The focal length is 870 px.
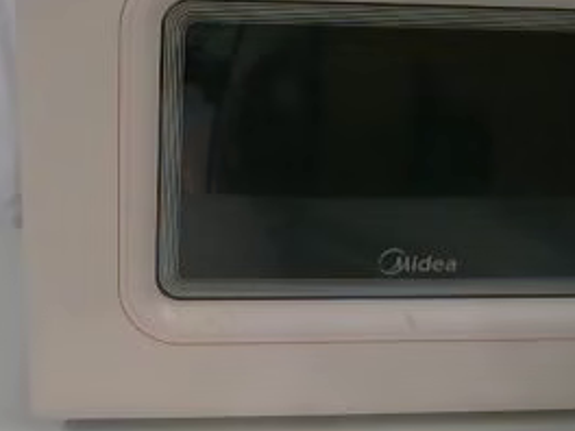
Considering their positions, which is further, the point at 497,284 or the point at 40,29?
the point at 497,284

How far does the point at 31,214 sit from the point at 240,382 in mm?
118

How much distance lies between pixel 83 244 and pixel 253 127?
8.2 cm

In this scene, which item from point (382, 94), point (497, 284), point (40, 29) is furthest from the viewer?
point (497, 284)

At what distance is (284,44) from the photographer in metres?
0.328

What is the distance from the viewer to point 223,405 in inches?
15.02

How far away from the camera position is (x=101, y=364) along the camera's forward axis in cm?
36.2

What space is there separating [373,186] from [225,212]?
6.2 cm

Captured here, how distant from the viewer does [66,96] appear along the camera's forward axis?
31.4cm

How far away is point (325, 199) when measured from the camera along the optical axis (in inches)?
14.06

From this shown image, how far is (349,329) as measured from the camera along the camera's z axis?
377 mm

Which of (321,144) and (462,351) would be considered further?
(462,351)

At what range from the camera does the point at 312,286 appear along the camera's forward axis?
0.371 m

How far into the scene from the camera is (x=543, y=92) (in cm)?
35.7

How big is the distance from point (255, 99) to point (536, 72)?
11.2 centimetres

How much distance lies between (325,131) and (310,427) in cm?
14.5

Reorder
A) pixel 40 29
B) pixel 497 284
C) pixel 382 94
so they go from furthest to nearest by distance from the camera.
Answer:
pixel 497 284 > pixel 382 94 > pixel 40 29

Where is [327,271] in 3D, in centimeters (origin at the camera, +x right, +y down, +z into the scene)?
(1.6, 2.4, 37.0)

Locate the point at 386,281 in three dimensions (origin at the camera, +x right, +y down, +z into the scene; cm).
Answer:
(4.2, 2.9, 37.7)

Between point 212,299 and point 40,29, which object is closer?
point 40,29

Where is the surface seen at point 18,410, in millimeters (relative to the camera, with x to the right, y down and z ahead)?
(-132, 96, 411)

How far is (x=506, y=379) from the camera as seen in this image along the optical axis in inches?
15.79

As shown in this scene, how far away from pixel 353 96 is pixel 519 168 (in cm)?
7.9
